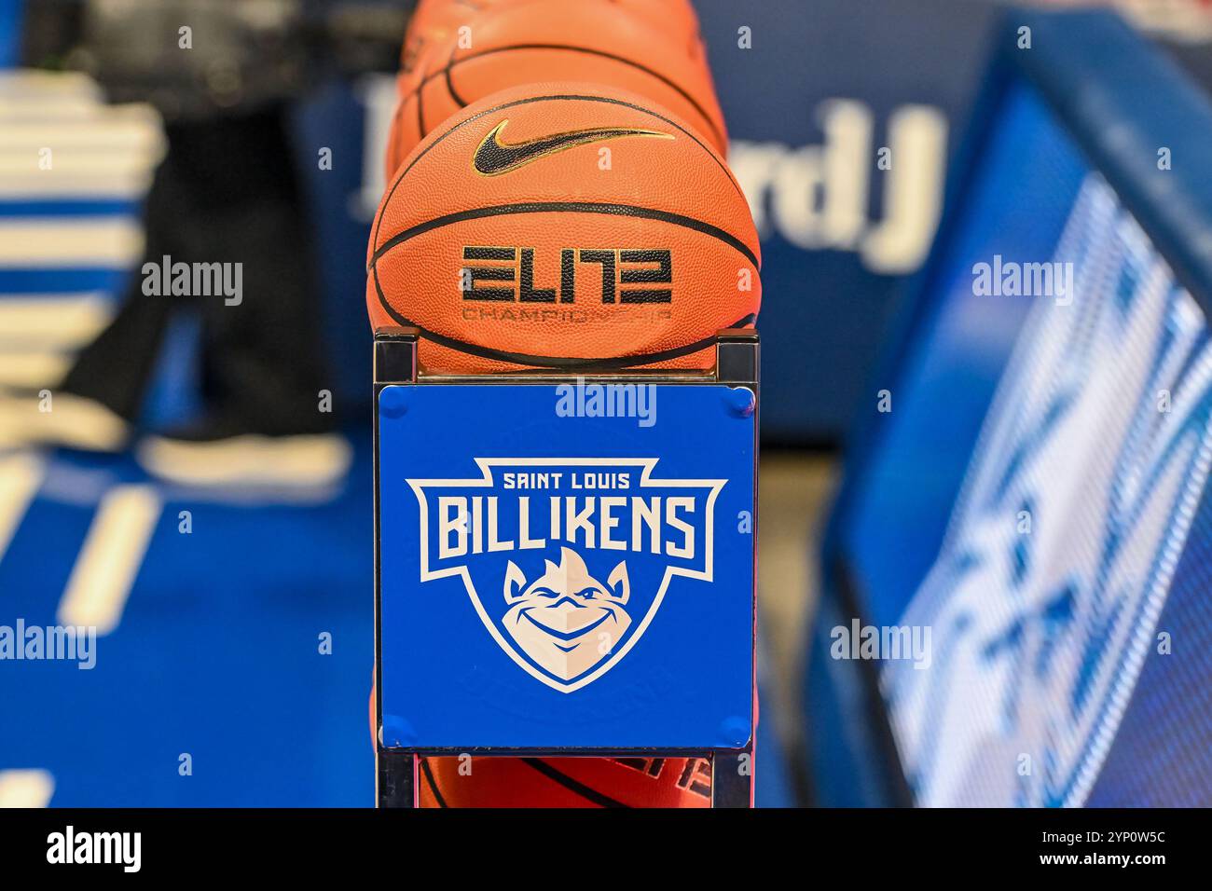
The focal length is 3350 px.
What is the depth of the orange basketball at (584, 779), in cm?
200.6
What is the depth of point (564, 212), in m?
1.913
